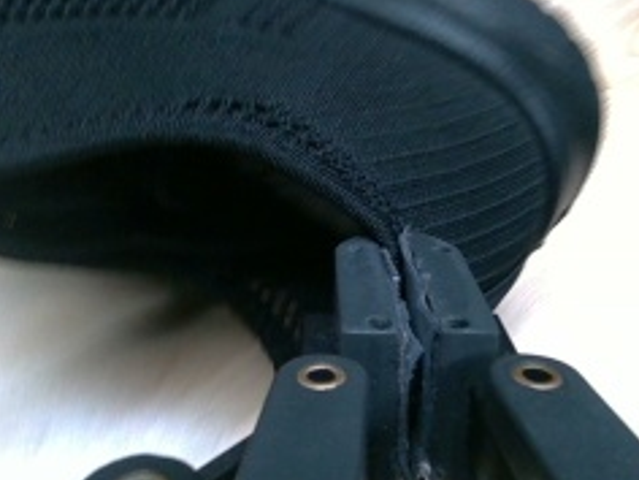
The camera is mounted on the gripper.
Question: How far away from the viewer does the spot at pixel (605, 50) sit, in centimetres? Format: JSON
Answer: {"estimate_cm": 29.5}

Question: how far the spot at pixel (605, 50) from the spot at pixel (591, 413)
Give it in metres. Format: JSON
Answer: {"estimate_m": 0.282}

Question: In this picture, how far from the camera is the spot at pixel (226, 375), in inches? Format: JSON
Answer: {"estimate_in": 6.9}

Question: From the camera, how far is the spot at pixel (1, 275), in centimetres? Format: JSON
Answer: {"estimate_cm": 18.0}

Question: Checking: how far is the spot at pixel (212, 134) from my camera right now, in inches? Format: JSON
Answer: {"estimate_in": 3.9}

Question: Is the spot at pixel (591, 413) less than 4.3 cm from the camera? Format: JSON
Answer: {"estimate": false}

